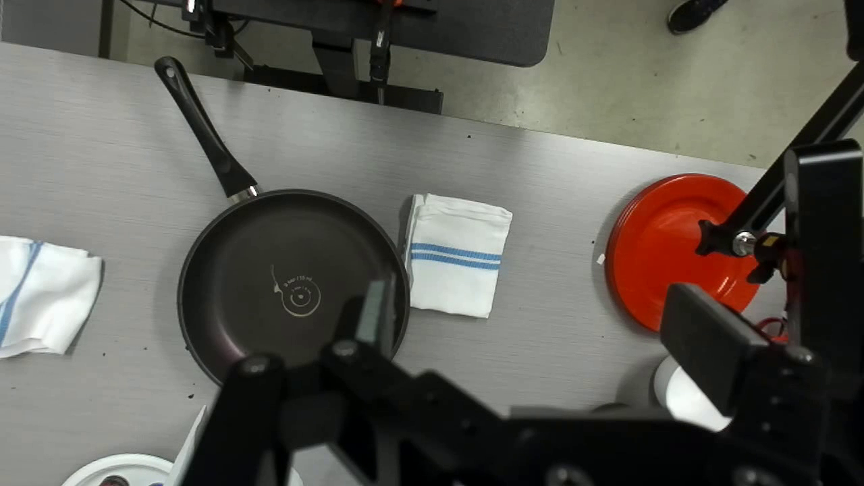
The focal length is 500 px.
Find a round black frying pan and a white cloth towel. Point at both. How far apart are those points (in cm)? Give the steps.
Round black frying pan: pixel (289, 254), depth ≈ 69.5 cm
White cloth towel: pixel (457, 227), depth ≈ 71.2 cm
Gap across the image ≈ 24.0 cm
Depth gap = 71.2 − 69.5 = 1.7 cm
Distance = √(gap across the image² + depth gap²) = √(24.0² + 1.7²) = 24.1 cm
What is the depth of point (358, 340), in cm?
11.9
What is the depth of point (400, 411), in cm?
9.0
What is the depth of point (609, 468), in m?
0.08
